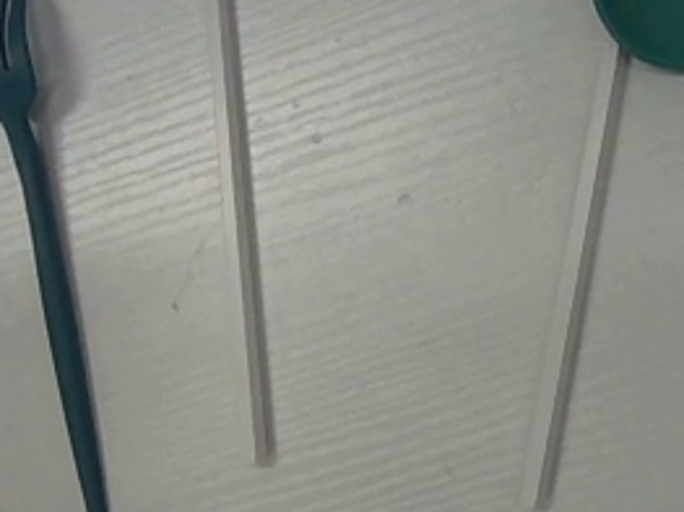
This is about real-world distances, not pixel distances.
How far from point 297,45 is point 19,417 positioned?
0.463 ft

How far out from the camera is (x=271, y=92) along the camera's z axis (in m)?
0.291

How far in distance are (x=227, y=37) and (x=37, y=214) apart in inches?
3.02

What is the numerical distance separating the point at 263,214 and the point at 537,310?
3.18 inches

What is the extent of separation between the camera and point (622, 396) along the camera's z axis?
25.8 centimetres

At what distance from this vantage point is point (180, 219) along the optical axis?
299mm

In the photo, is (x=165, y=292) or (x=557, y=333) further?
(x=165, y=292)

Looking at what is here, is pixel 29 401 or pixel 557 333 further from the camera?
pixel 29 401

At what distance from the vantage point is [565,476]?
10.33 inches

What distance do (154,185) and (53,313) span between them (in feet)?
0.161

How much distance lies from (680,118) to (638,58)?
18mm

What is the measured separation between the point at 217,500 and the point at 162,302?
60mm

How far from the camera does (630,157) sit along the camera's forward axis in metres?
0.259

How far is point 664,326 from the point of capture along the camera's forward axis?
255 millimetres

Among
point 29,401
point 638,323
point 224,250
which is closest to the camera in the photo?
point 638,323

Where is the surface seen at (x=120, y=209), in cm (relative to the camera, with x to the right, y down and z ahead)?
(-6.4, -1.3, 30.6)

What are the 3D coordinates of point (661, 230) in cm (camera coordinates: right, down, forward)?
(8.0, -0.6, 25.6)

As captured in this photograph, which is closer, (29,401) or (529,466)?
(529,466)

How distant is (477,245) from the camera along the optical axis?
10.67 inches

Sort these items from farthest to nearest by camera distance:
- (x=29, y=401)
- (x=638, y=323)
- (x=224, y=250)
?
(x=29, y=401), (x=224, y=250), (x=638, y=323)

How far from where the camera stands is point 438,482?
10.77 inches

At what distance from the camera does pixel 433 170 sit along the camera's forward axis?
275mm

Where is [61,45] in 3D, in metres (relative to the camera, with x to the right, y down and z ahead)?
(-0.082, -0.060, 0.312)
